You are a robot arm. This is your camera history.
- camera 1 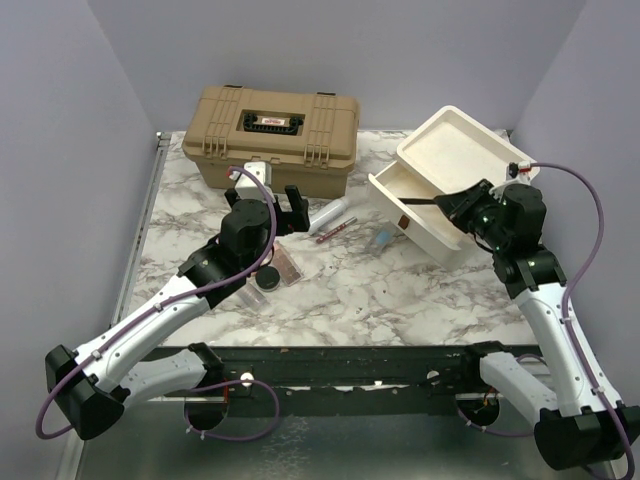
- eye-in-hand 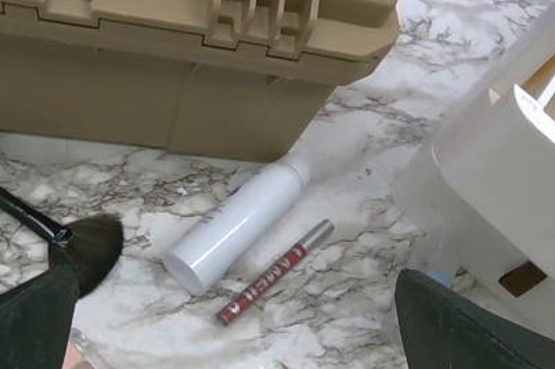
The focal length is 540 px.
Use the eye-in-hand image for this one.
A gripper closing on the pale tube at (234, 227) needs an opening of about 1.6 in.
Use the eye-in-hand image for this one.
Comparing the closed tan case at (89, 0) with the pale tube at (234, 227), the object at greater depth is the pale tube.
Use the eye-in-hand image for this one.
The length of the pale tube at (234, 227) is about 6.0 in.
